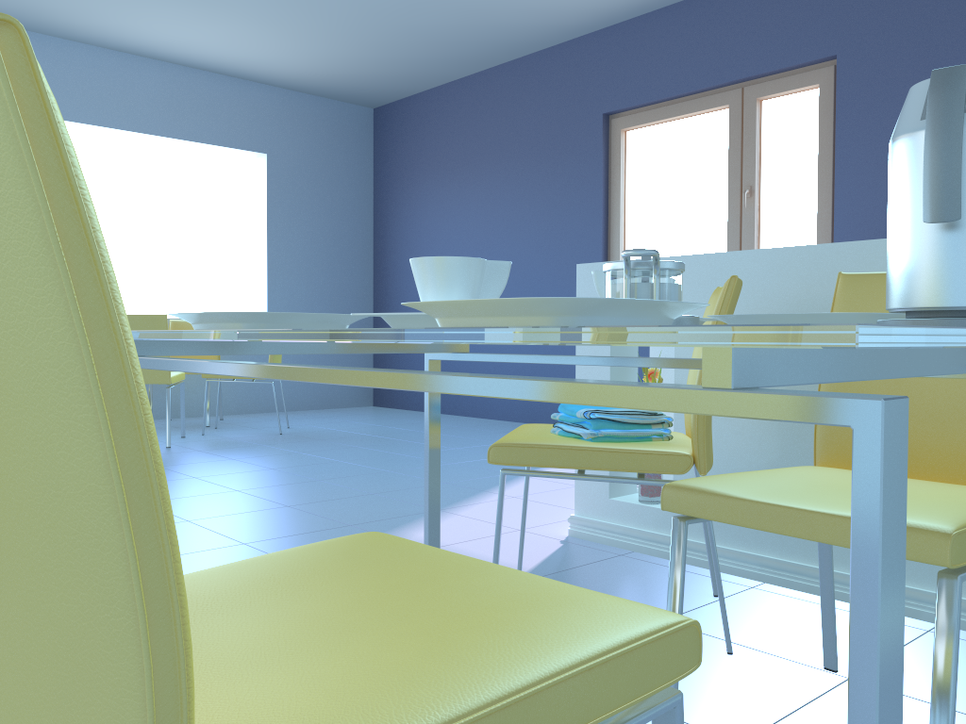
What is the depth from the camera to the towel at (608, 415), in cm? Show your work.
Edges: (558, 410), (671, 419)
True size across the view: about 23.8 cm
Apparent size = sqrt((671 - 558)^2 + (419 - 410)^2) = 113 px
Focal length: about 840 px
Depth = focal length * true size / apparent size = 840 * 23.8 / 113 = 176.9 cm
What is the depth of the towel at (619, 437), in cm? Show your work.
Edges: (550, 432), (671, 438)
True size across the view: about 25.4 cm
Apparent size = sqrt((671 - 550)^2 + (438 - 432)^2) = 121 px
Depth = focal length * true size / apparent size = 840 * 25.4 / 121 = 176.3 cm
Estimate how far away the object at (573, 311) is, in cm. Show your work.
Edges: (410, 307), (704, 309)
True size across the view: about 24.9 cm
Apparent size = sqrt((704 - 410)^2 + (309 - 307)^2) = 294 px
Depth = focal length * true size / apparent size = 840 * 24.9 / 294 = 71.1 cm
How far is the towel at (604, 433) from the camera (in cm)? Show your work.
Edges: (551, 430), (672, 437)
True size across the view: about 25.2 cm
Apparent size = sqrt((672 - 551)^2 + (437 - 430)^2) = 121 px
Depth = focal length * true size / apparent size = 840 * 25.2 / 121 = 174.9 cm
